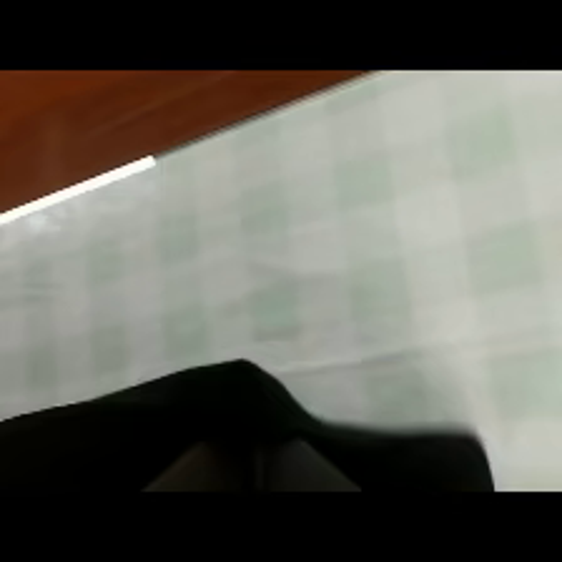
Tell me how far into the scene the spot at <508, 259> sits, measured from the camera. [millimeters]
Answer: 368 mm.
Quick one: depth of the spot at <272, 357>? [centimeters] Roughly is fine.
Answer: 42 cm.
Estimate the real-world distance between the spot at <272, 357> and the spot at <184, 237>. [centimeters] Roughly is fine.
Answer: 13 cm.
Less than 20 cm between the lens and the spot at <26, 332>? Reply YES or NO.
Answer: NO.
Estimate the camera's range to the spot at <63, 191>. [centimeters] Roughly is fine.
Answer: 54 cm.
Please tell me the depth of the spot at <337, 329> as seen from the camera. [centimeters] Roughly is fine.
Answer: 40 cm.
